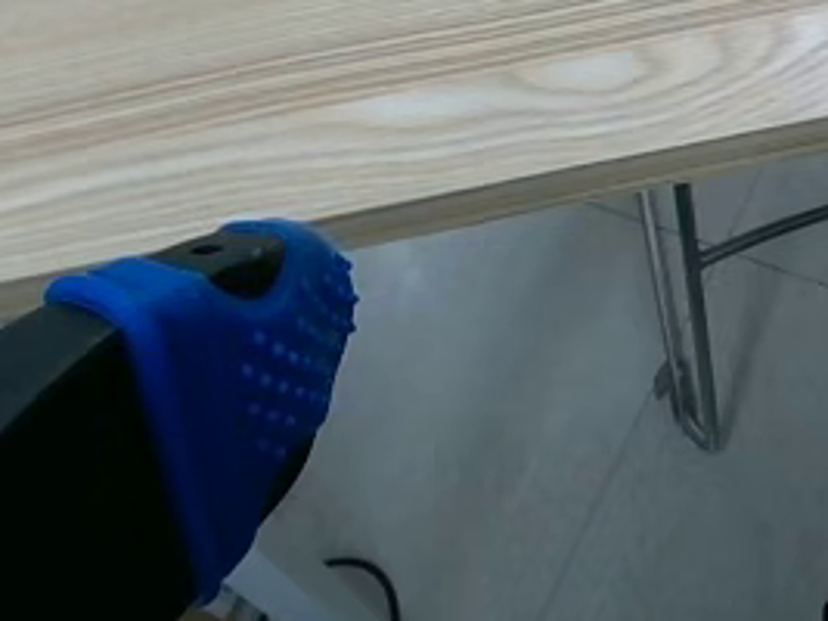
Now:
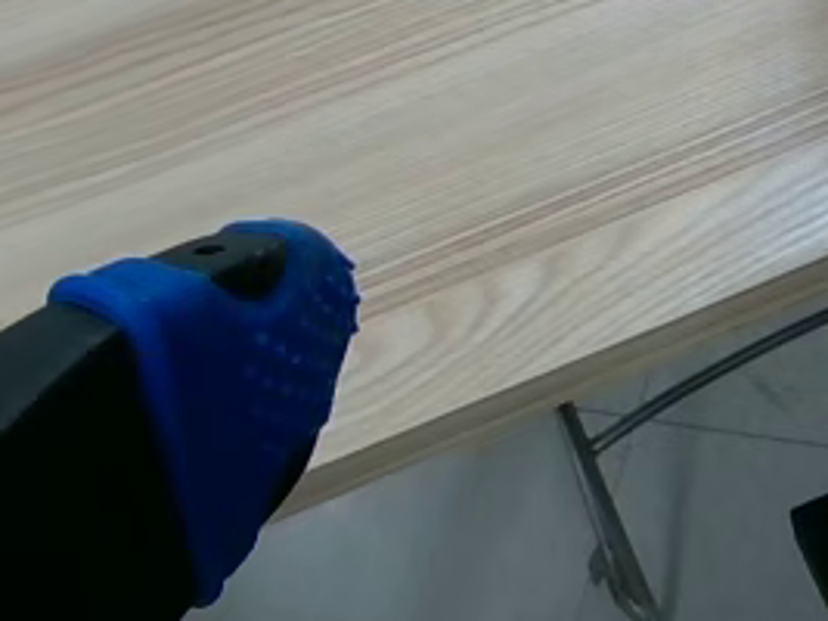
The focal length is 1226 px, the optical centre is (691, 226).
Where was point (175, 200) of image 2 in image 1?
out of view
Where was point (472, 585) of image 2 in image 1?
[538, 374]
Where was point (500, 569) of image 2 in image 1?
[567, 365]
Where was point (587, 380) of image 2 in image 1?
out of view
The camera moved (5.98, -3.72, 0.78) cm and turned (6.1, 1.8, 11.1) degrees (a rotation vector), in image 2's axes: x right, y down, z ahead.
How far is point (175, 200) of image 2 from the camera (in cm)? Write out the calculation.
Match in image 1: out of view, so can't triangulate
Estimated depth ≈ 36.5 cm
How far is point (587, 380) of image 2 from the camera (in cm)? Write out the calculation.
Match in image 1: out of view, so can't triangulate
Estimated depth ≈ 31.6 cm
